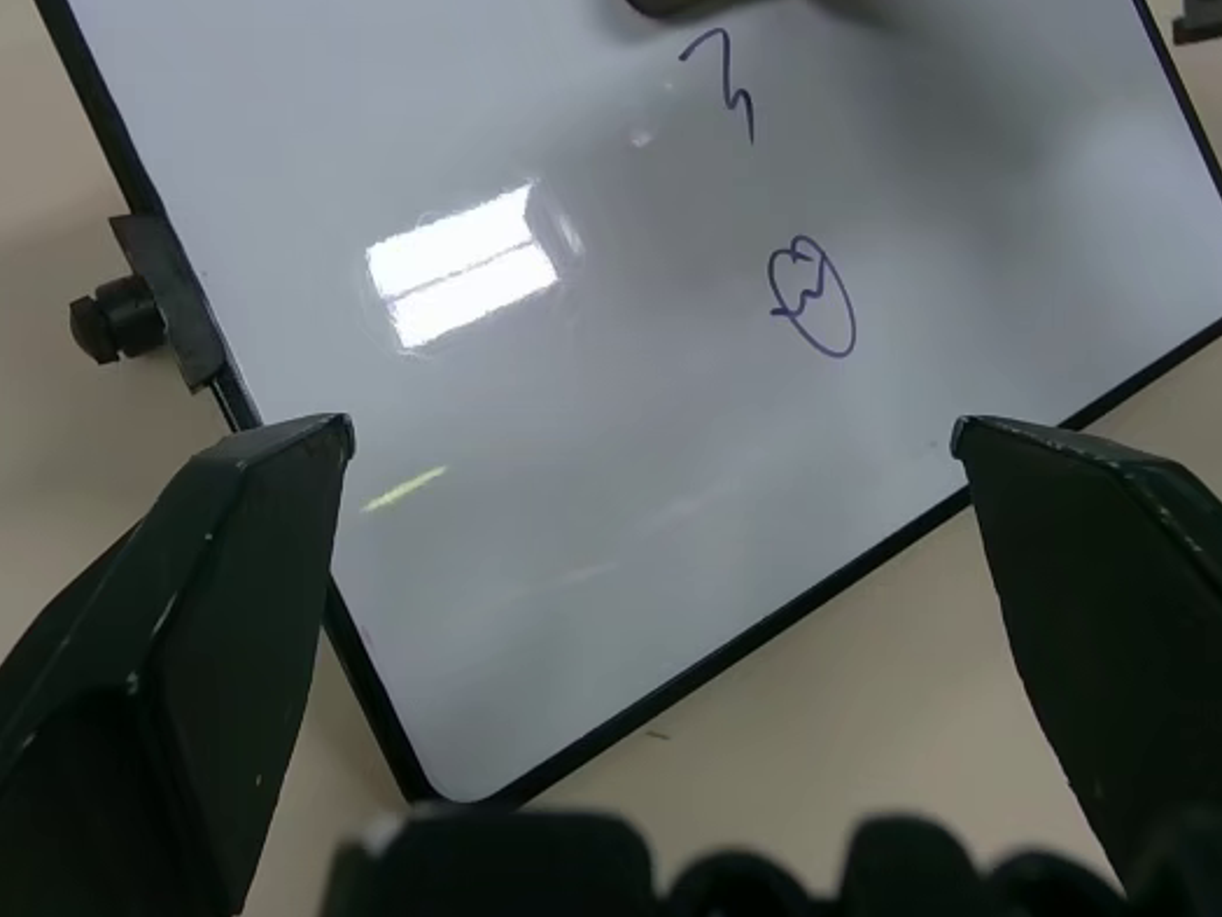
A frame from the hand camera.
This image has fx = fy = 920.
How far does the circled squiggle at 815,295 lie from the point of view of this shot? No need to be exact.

21 centimetres

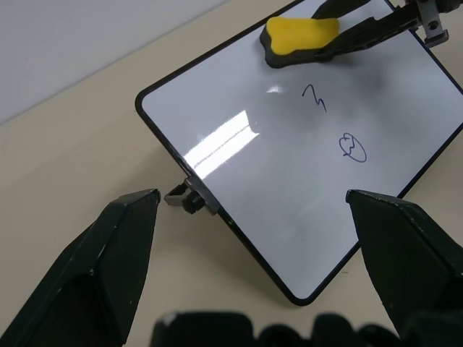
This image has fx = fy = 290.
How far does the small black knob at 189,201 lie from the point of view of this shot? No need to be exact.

20 centimetres

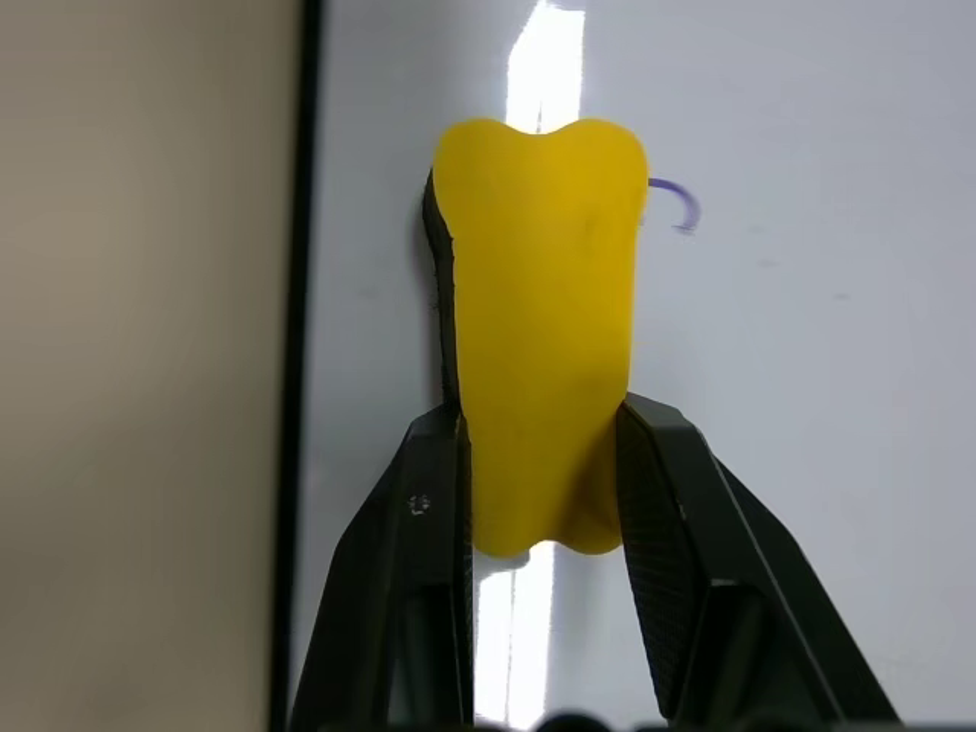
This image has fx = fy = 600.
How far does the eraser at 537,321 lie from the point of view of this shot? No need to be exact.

9 centimetres

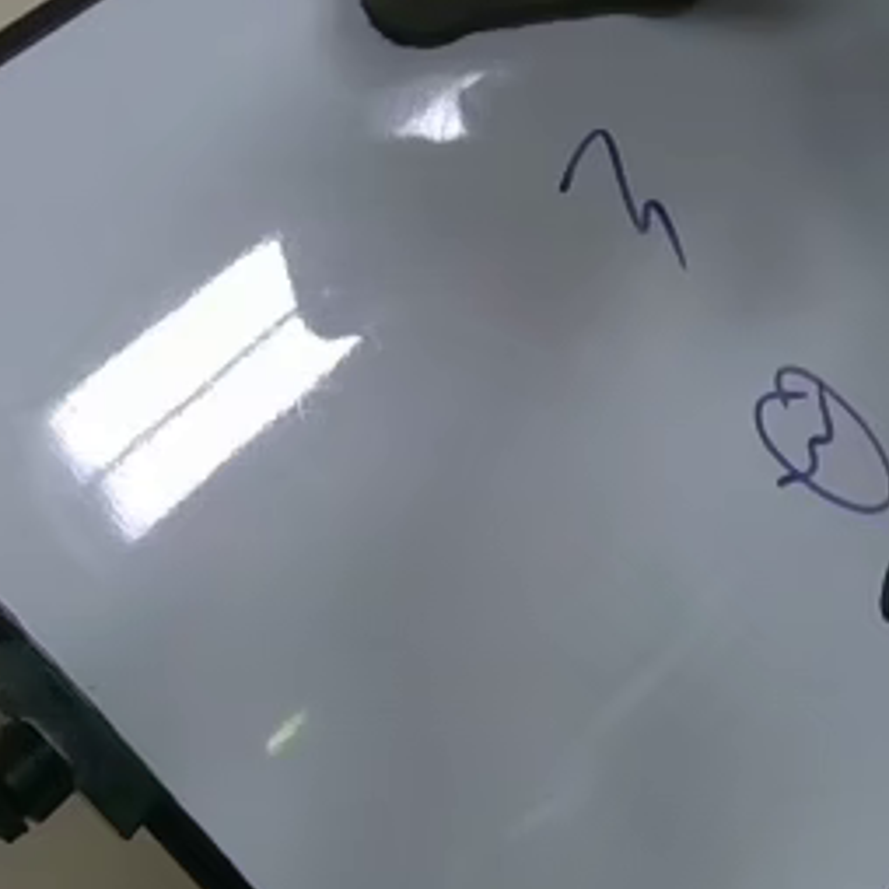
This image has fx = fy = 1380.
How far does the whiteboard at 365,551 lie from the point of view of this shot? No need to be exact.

21 centimetres

